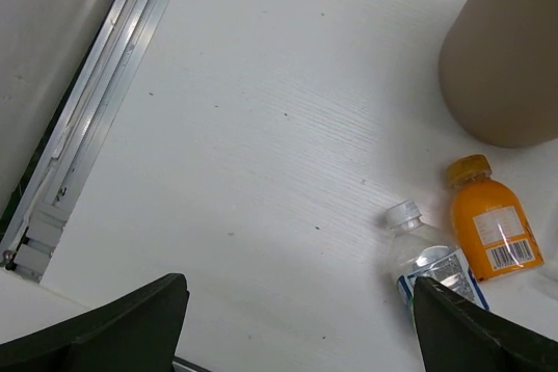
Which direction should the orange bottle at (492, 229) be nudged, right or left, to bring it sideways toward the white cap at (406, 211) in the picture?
left
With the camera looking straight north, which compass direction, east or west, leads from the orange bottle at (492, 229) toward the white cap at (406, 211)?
west
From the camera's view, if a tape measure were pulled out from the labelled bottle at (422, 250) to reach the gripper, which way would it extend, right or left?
left
